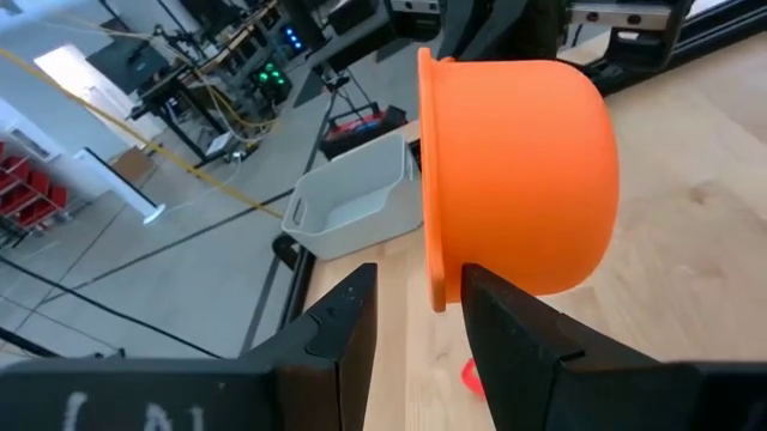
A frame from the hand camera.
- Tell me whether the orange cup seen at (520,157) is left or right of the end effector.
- Right
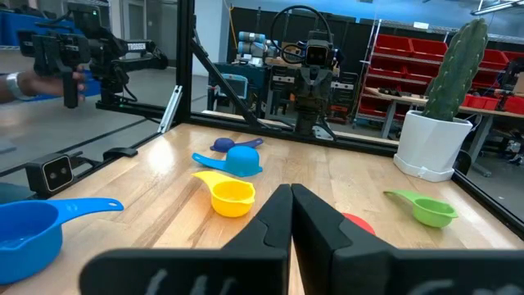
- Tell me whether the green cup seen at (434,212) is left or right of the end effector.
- Right
